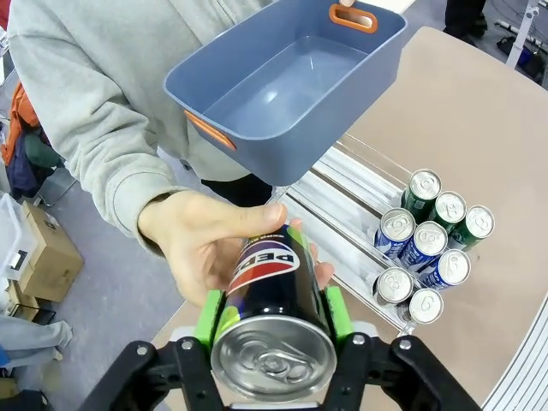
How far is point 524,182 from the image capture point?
20.58 inches

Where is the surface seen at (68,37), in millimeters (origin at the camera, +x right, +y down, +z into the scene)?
(-276, -228, 298)

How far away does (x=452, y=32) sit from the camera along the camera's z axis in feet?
5.655

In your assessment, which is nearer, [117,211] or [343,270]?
[117,211]

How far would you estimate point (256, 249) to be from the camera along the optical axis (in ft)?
0.520

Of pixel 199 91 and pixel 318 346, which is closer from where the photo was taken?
pixel 318 346

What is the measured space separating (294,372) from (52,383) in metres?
2.335

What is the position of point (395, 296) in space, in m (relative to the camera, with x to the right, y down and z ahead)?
(0.171, 0.126, 0.406)

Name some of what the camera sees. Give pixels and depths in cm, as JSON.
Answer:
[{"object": "black beverage can", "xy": [271, 295], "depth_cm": 11.4}]

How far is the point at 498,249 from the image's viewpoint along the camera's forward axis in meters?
0.495

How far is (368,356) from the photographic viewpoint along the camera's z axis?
9.5 cm

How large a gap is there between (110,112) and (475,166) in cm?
68.9

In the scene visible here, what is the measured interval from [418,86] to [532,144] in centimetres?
32.6

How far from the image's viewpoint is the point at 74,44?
316mm

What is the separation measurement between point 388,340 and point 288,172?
375 mm

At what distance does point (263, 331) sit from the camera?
0.104 meters

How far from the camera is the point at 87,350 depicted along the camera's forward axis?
4.906 feet

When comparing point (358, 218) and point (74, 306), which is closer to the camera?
point (358, 218)
